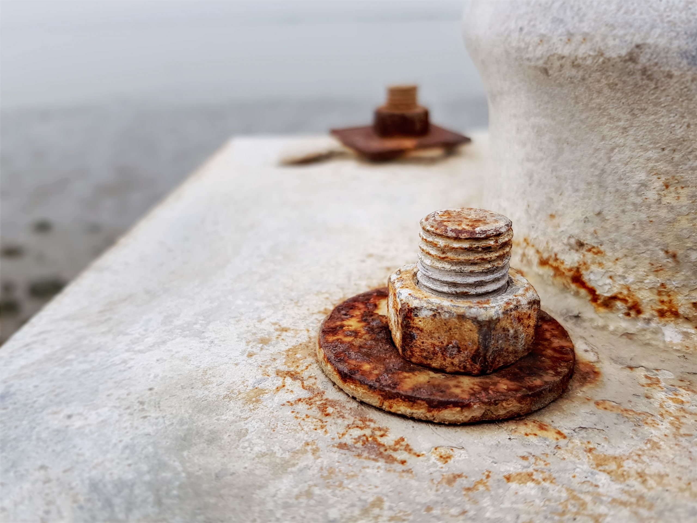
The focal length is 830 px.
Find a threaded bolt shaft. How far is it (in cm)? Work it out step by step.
Pixel: (464, 251)
Endpoints: (418, 261), (511, 242)
Size in pixels = √((511 - 418)² + (261 - 242)²) = 95 px
Physical size ≈ 2.6 cm
Depth = focal length · physical size / size in pixels = 830 · 2.6 / 95 = 22.7 cm
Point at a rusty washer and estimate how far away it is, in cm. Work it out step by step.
Pixel: (451, 330)
Endpoints: (317, 348), (553, 319)
Size in pixels = √((553 - 317)² + (348 - 319)²) = 238 px
Physical size ≈ 6.6 cm
Depth = focal length · physical size / size in pixels = 830 · 6.6 / 238 = 23.0 cm
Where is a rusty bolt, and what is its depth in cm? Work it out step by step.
Pixel: (463, 296)
Endpoints: (461, 372), (464, 208)
Size in pixels = √((464 - 461)² + (372 - 208)²) = 164 px
Physical size ≈ 4.5 cm
Depth = focal length · physical size / size in pixels = 830 · 4.5 / 164 = 22.8 cm
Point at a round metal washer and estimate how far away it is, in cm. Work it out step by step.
Pixel: (430, 387)
Endpoints: (317, 352), (564, 387)
Size in pixels = √((564 - 317)² + (387 - 352)²) = 249 px
Physical size ≈ 6.9 cm
Depth = focal length · physical size / size in pixels = 830 · 6.9 / 249 = 23.0 cm
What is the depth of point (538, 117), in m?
0.27
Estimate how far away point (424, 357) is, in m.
0.23
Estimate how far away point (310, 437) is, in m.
0.22
